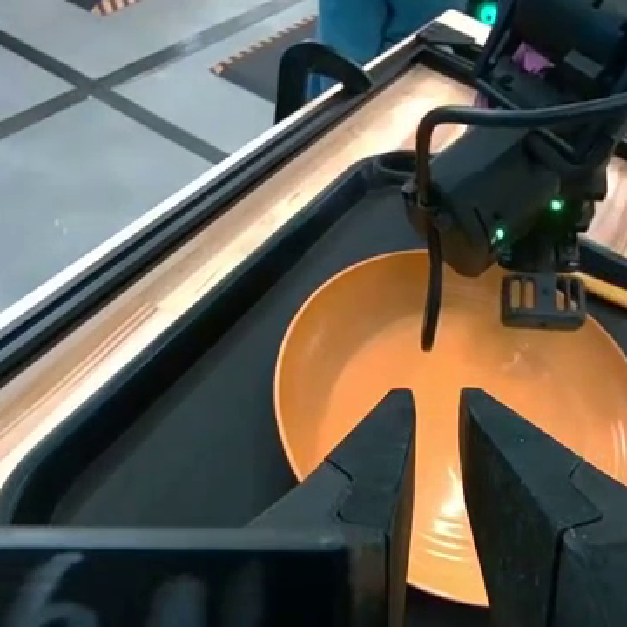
Robot, how far are your fingertips from the black tray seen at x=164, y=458?
(A) 0.261 metres
(B) 0.163 metres
(A) 0.261 metres
